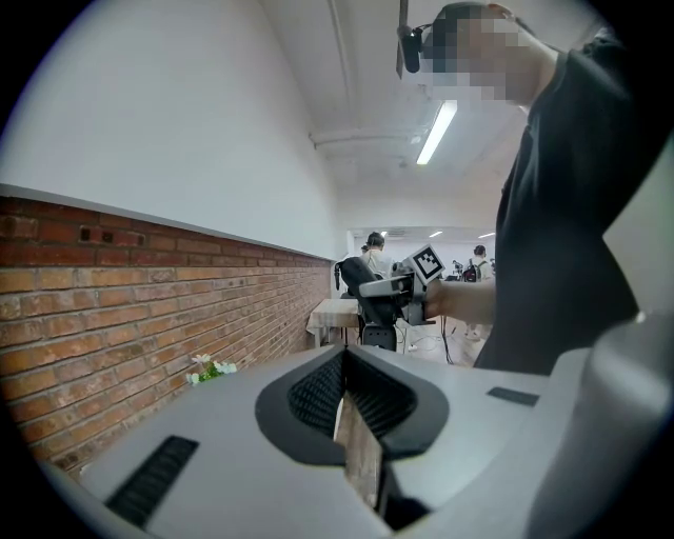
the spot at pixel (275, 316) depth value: 120.1cm.
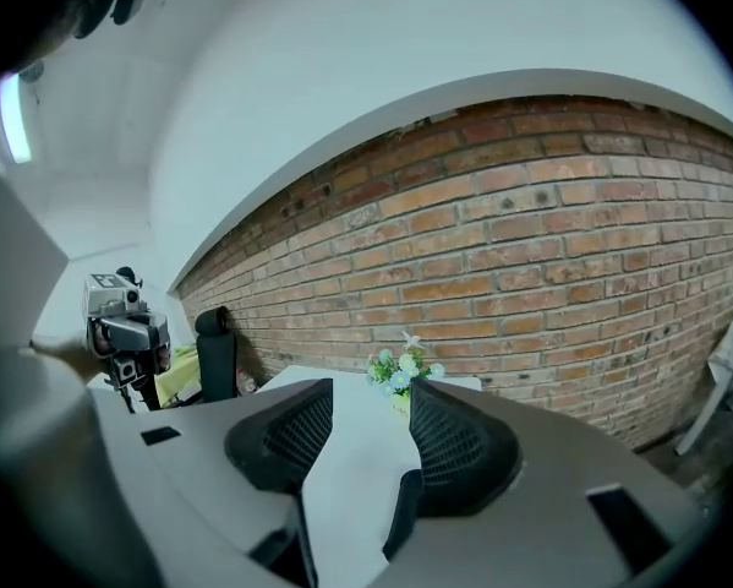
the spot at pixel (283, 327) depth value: 79.5cm.
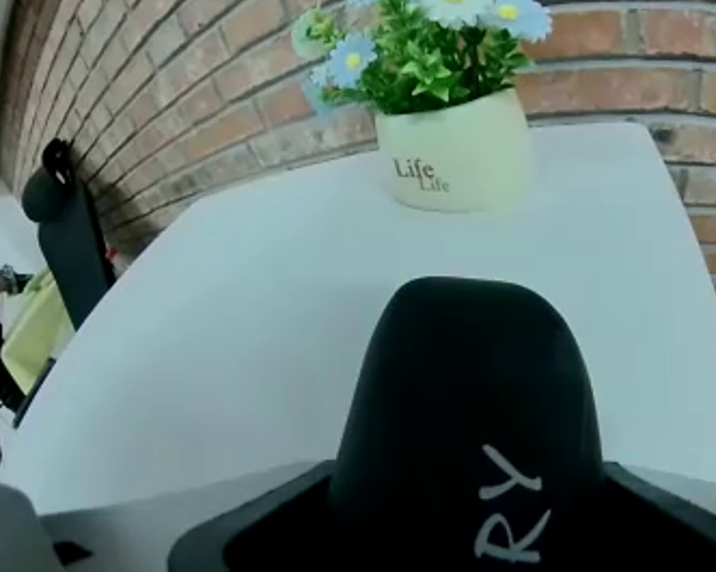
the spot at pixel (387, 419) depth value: 8.8cm.
